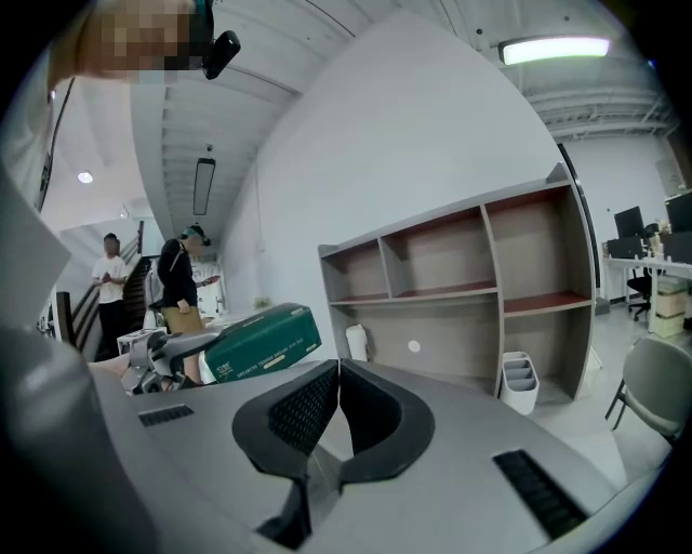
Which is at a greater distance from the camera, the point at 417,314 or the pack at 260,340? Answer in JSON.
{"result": "point at 417,314"}

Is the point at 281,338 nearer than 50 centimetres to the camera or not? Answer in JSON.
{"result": true}

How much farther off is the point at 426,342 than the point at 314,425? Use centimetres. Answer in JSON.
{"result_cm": 49}

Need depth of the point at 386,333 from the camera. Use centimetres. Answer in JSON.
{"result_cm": 68}

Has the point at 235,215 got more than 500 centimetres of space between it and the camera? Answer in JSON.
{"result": false}

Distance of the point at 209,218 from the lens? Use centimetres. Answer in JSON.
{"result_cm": 263}

